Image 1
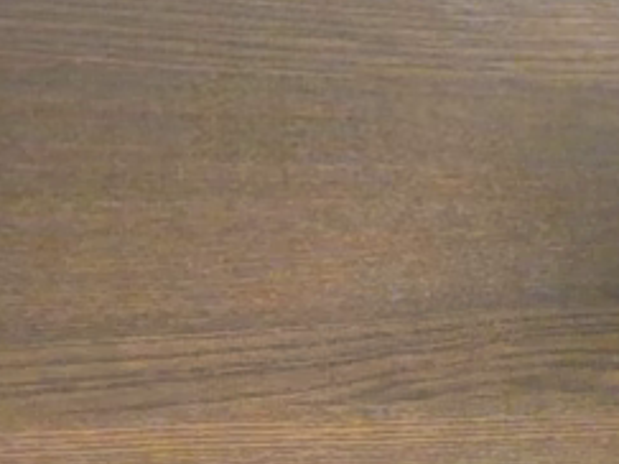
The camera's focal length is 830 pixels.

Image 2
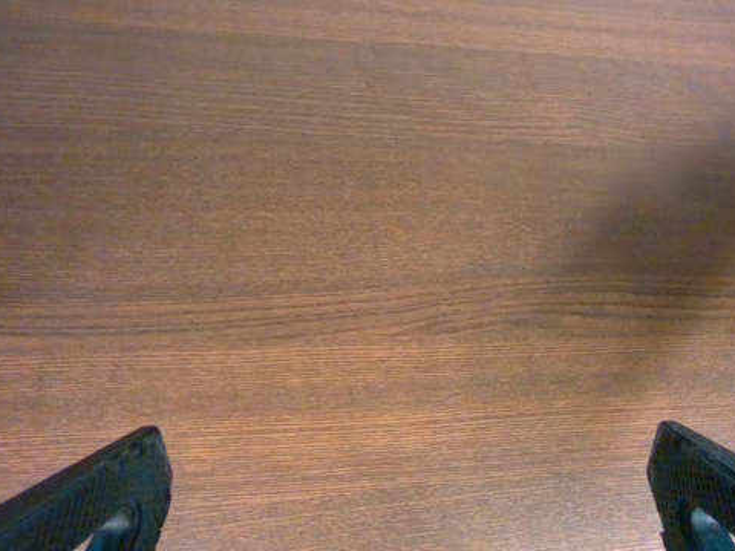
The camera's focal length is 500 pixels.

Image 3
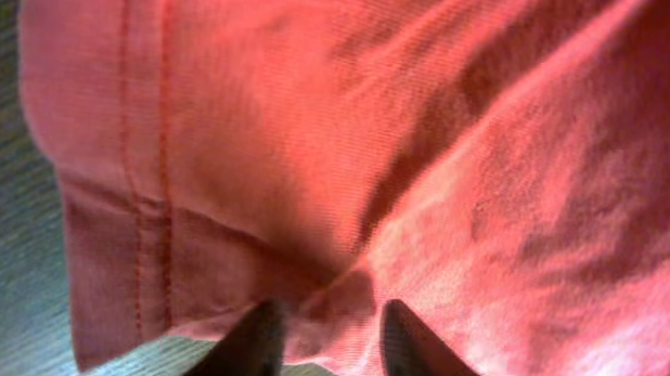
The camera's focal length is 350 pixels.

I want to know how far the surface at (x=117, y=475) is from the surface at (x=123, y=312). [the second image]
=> They're about 28.6 cm apart.
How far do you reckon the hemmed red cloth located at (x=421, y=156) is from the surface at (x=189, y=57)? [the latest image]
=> About 5.4 cm, straight-line.
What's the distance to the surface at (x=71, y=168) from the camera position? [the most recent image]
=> Somewhere near 7.4 cm.
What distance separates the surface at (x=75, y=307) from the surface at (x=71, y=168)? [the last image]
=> The distance is about 3.8 cm.
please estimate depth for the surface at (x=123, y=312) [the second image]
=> Around 34.3 cm.
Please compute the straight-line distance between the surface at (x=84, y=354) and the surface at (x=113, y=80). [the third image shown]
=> roughly 7.5 cm
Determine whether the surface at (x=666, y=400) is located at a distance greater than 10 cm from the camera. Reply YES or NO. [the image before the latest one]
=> YES
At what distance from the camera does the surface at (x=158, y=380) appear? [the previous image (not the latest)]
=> Depth: 32.8 cm.
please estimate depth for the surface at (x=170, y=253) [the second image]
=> Roughly 36.1 cm from the viewpoint.
